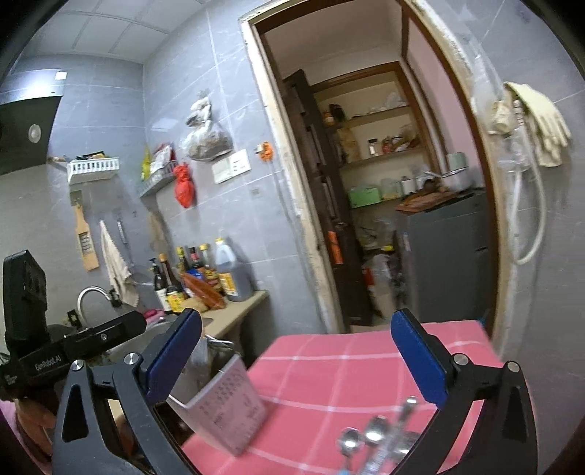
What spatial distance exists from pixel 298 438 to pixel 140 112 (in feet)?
5.073

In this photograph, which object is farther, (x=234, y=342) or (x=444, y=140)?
(x=444, y=140)

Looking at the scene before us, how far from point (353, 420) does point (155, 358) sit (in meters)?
0.298

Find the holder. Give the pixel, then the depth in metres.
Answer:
(227, 406), 0.228 metres

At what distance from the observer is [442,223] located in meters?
0.881

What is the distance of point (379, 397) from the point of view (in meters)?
0.257

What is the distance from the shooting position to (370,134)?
1775 millimetres

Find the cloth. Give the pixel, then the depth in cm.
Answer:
[329, 365], 35.8 cm

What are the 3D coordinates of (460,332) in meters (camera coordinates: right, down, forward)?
(0.293, 0.152, 0.294)

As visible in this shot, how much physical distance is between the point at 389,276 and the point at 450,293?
61.8 cm

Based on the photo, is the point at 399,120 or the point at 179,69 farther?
the point at 399,120

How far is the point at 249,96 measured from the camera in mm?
698

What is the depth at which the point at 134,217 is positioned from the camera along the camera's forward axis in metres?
0.888

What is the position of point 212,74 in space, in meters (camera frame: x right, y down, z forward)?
(-0.355, -0.747, 0.721)

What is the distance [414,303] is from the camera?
1128 millimetres

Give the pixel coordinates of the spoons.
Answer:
[373, 439]

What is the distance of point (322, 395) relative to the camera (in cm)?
30.4

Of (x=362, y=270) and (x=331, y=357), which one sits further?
(x=362, y=270)

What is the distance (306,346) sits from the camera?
0.442 metres

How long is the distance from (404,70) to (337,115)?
78.4cm
